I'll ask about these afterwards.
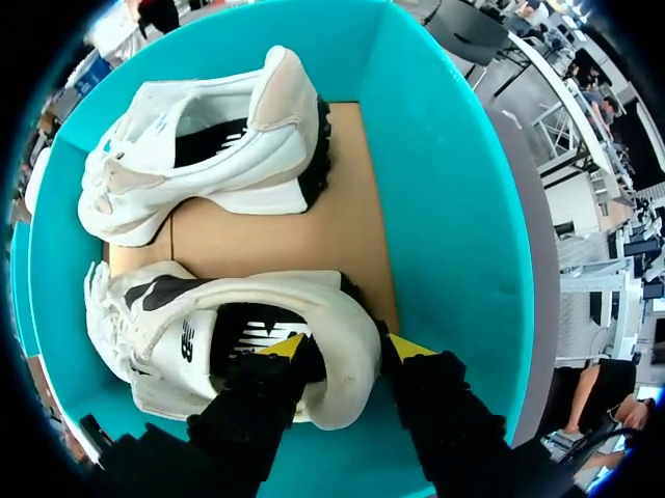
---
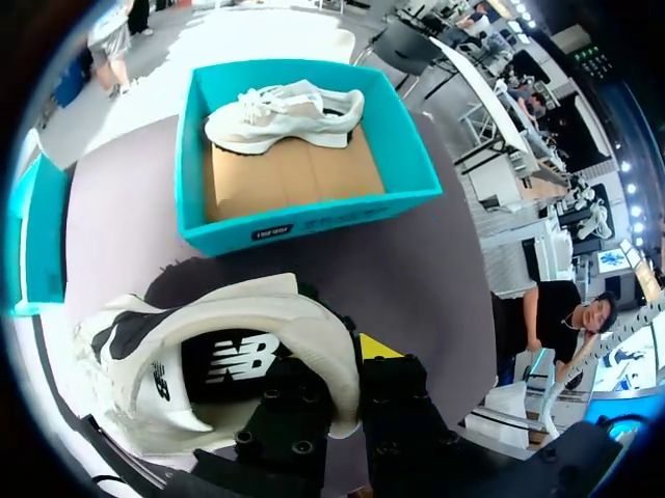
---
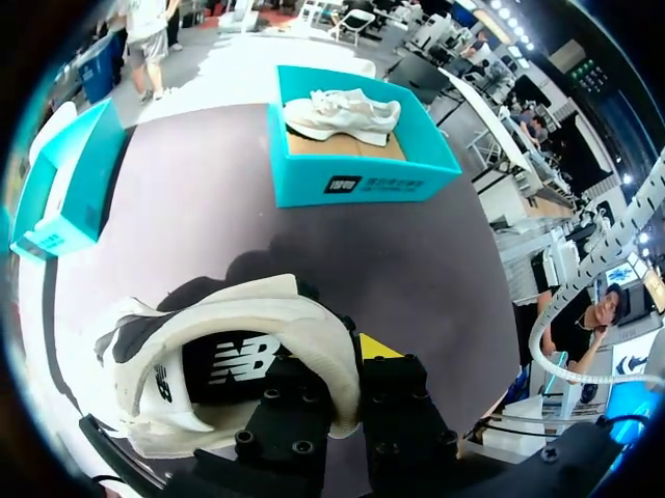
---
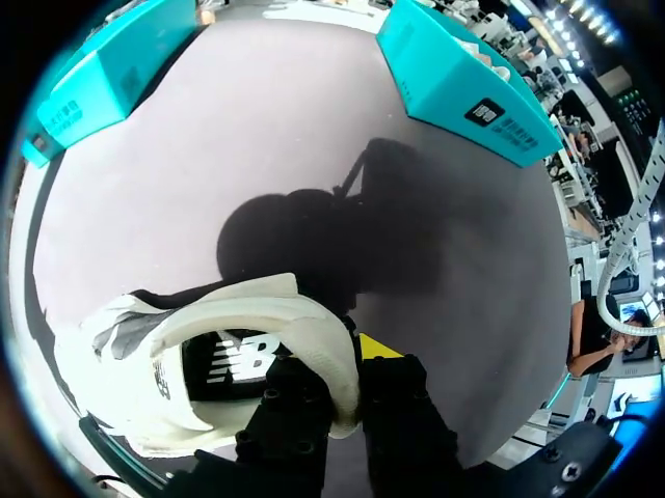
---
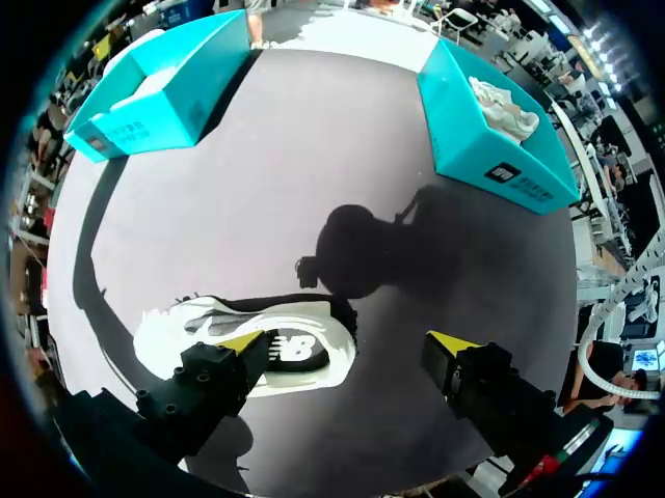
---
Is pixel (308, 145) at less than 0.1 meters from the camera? no
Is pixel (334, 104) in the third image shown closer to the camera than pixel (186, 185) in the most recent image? no
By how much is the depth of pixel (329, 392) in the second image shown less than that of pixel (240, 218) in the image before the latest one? 0.103 meters
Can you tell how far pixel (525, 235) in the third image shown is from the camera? about 2.422 meters
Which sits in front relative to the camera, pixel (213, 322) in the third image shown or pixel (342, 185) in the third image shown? pixel (213, 322) in the third image shown
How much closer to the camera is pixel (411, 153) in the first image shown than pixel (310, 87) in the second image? 0.172 meters
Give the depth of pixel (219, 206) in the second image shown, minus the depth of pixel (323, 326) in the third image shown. 0.227 meters
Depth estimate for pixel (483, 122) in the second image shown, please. about 2.298 meters
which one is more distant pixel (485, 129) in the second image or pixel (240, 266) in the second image pixel (485, 129) in the second image
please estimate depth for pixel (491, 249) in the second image about 1.890 meters
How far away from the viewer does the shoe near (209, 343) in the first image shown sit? about 0.087 meters
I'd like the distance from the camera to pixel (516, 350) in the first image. about 0.060 meters
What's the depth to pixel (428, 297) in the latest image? about 0.302 meters
